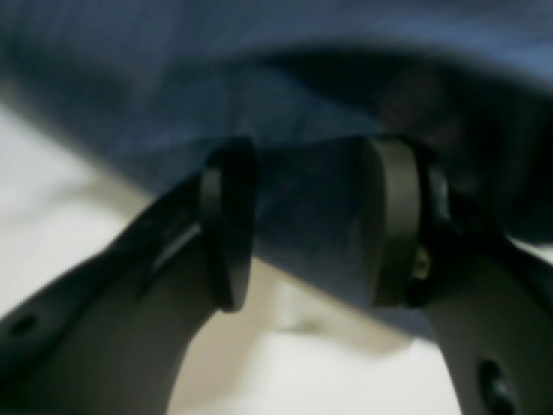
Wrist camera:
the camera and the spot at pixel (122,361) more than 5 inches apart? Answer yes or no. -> no
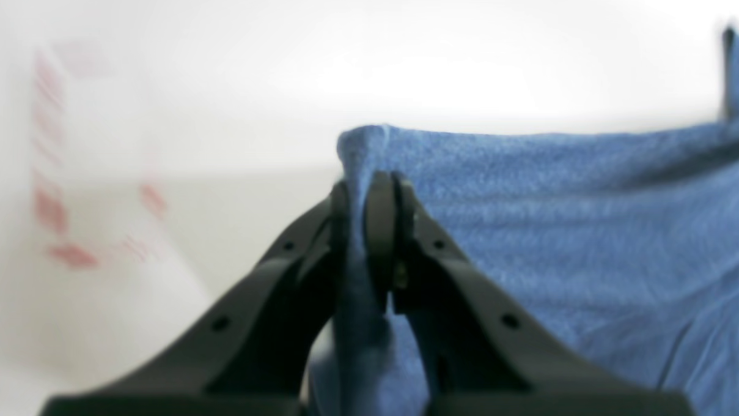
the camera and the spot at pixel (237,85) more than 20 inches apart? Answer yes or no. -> no
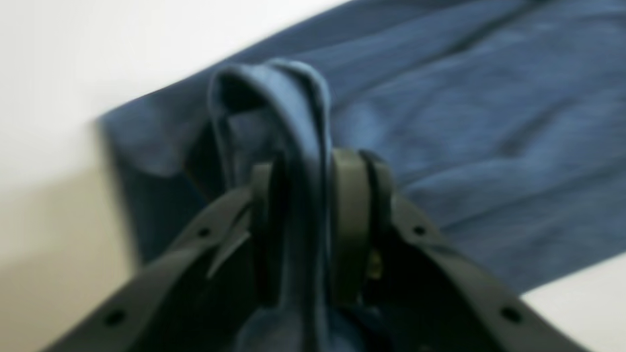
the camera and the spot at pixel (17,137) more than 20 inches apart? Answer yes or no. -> no
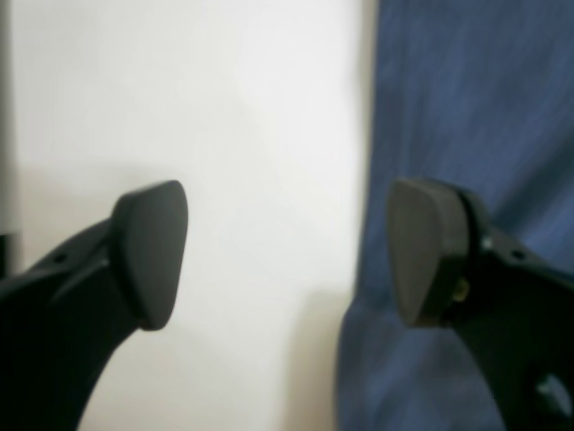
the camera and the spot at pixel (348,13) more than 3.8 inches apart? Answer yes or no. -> yes
